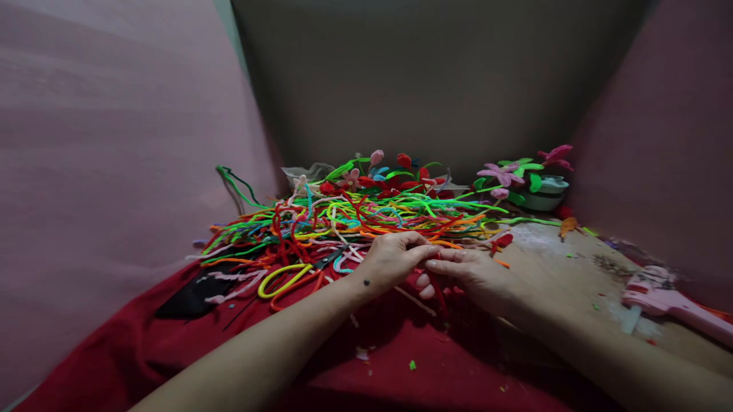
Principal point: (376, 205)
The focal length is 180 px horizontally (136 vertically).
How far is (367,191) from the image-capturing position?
0.479m

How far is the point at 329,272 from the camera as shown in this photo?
30.6 centimetres

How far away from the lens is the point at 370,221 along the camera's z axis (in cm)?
38.0

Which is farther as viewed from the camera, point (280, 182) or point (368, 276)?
point (280, 182)

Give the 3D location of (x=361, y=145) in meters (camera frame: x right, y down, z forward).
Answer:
(-0.050, -0.273, 0.625)

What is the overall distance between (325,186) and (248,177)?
0.193 meters

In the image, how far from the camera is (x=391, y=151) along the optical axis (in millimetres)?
604

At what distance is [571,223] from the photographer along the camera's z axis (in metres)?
0.386

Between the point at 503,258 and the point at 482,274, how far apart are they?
0.165m

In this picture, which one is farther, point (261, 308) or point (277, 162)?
point (277, 162)

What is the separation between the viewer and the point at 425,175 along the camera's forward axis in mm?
429

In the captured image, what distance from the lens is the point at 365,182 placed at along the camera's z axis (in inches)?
16.18

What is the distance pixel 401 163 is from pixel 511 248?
31.8 cm

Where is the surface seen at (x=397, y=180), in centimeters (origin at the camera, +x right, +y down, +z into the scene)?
(5.3, -8.3, 45.4)

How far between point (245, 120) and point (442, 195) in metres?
0.525

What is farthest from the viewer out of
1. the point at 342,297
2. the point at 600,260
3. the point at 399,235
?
the point at 600,260

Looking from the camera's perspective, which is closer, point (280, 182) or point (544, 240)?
point (544, 240)

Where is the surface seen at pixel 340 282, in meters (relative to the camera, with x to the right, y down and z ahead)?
(-0.038, 0.112, 0.198)

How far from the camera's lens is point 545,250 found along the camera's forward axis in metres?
0.325

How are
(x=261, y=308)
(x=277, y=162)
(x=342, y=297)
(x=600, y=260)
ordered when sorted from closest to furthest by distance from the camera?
1. (x=342, y=297)
2. (x=261, y=308)
3. (x=600, y=260)
4. (x=277, y=162)

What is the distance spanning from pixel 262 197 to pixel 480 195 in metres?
0.570

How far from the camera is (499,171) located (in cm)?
41.0

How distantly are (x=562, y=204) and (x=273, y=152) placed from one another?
763 millimetres
